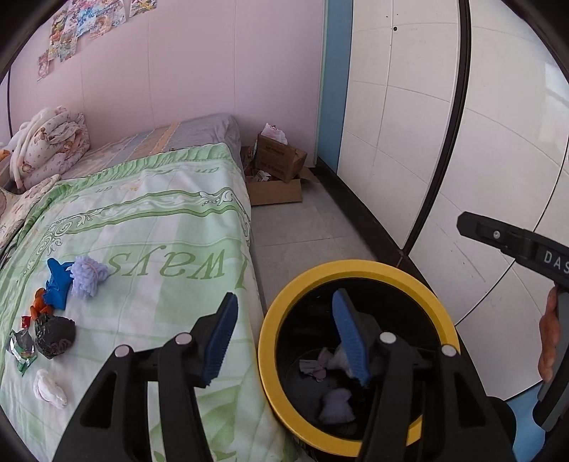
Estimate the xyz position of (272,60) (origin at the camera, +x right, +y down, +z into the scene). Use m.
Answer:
(-0.085, -1.225, 1.100)

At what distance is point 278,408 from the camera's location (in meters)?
0.167

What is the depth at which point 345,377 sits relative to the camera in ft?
1.274

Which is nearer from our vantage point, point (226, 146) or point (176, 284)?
point (176, 284)

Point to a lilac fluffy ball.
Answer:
(88, 275)

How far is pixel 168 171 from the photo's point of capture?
1.770ft

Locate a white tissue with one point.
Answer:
[50, 389]

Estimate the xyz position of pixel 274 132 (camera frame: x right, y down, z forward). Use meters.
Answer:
(-0.066, -0.663, 1.209)

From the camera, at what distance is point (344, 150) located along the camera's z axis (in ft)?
3.961

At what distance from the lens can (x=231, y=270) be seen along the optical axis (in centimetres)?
29.6

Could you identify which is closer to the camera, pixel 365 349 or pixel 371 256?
pixel 365 349

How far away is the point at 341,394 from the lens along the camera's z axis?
13.43 inches

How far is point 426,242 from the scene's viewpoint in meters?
0.701

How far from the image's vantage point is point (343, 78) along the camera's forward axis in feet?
3.231

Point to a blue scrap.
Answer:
[57,284]

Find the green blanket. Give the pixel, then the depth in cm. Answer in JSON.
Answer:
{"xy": [160, 231], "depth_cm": 34.7}

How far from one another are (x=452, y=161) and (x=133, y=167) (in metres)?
1.089

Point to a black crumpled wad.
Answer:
(55, 336)

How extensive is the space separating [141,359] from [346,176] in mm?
1332

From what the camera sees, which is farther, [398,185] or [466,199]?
[398,185]

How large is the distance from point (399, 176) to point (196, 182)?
0.766 meters

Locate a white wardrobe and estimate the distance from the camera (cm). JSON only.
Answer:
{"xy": [445, 142], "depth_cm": 51.8}

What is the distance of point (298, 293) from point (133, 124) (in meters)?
1.683
